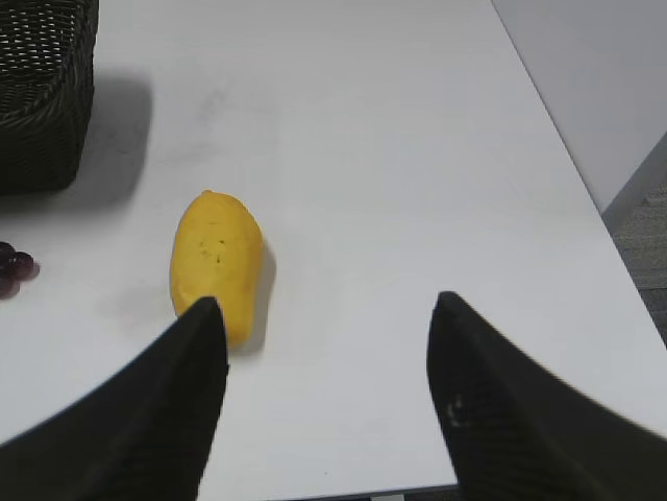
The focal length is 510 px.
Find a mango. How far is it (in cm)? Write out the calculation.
Position in the image: (216, 256)
Endpoints: (170, 262), (258, 274)
Apparent size = √((258 - 170)² + (274 - 262)²) = 89 px
Physical size ≈ 5.7 cm
Depth = focal length × physical size / apparent size = 510 × 5.7 / 89 = 32.7 cm
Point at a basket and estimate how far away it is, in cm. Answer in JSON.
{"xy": [47, 37], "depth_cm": 46.4}
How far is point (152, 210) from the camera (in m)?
0.415
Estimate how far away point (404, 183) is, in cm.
43.9
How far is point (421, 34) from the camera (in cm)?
56.9
